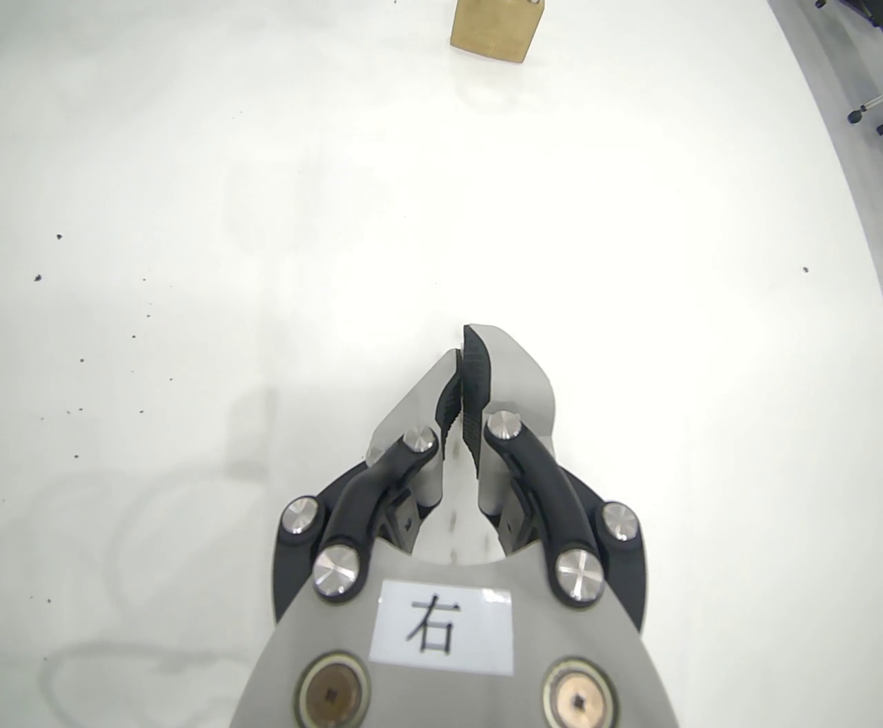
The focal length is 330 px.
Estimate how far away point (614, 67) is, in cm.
19.5
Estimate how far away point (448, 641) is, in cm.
4.8
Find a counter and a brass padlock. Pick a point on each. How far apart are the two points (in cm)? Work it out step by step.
Counter: at (207, 208), depth ≈ 14.3 cm
Brass padlock: at (497, 29), depth ≈ 17.0 cm
Gap in the image plane ≈ 17.2 cm
Depth gap = 17.0 − 14.3 = 2.7 cm
Distance = √(gap in the image plane² + depth gap²) = √(17.2² + 2.7²) = 17.4 cm
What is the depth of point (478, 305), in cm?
15.2
